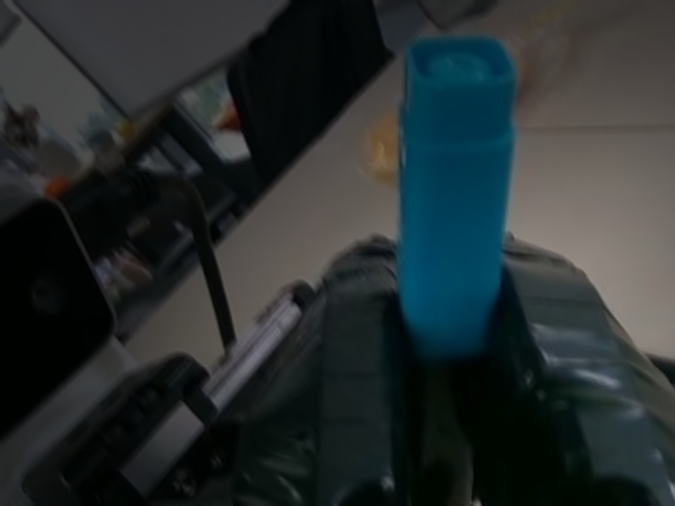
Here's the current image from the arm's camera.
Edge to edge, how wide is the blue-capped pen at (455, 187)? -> 11mm
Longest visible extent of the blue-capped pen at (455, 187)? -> 33mm
